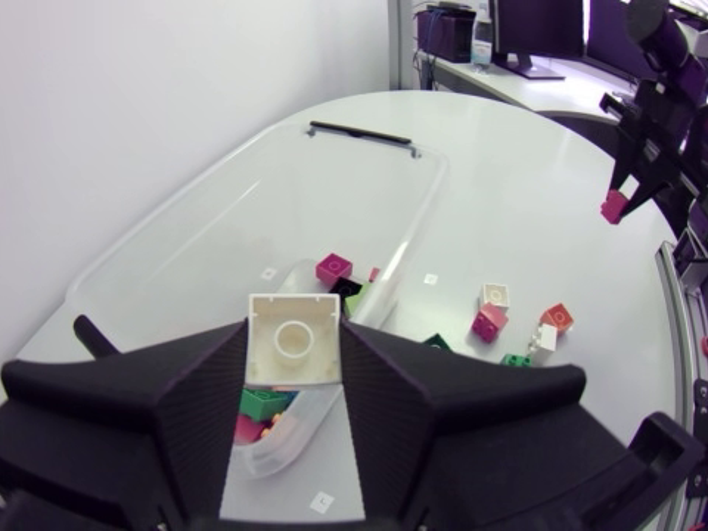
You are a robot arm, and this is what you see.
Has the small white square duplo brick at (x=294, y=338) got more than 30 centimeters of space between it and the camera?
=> No
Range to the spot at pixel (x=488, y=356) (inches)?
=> About 13.3 inches
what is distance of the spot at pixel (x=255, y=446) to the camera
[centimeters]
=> About 12.1 centimeters
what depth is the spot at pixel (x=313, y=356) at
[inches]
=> About 4.5 inches
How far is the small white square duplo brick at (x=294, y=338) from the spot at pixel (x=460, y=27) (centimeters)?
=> About 140.6 centimeters
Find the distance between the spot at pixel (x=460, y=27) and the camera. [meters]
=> About 1.035 meters
